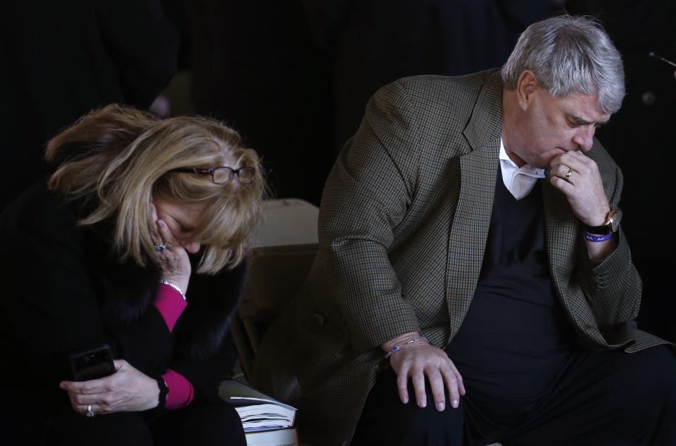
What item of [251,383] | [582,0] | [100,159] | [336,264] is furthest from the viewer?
[582,0]

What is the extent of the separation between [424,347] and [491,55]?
2985mm

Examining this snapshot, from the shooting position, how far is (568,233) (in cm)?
481

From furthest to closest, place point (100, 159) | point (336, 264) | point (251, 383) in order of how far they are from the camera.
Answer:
point (251, 383) → point (336, 264) → point (100, 159)

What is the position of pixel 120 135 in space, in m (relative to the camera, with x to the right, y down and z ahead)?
(-0.47, -0.19, 3.87)

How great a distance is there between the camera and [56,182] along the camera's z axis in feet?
12.2

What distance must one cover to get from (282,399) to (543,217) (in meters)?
0.88

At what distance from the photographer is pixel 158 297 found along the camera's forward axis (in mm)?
4137

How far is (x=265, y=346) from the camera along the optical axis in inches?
208

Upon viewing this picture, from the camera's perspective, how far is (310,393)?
15.6 ft

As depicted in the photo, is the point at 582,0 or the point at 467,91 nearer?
the point at 467,91

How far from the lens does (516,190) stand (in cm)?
493

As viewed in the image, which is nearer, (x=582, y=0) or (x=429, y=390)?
(x=429, y=390)

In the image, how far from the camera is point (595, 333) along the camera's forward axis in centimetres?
477

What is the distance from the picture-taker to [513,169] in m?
4.87

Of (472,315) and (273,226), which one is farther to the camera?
(273,226)

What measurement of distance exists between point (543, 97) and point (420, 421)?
3.06 feet

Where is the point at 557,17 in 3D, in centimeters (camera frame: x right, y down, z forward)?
(58, -54, 471)

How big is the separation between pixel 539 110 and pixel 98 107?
65.6 inches

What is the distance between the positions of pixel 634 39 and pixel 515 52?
251 cm

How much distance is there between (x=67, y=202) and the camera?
3.71 meters

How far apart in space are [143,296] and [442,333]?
3.13ft

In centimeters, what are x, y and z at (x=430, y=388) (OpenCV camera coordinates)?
(22, 39, 420)
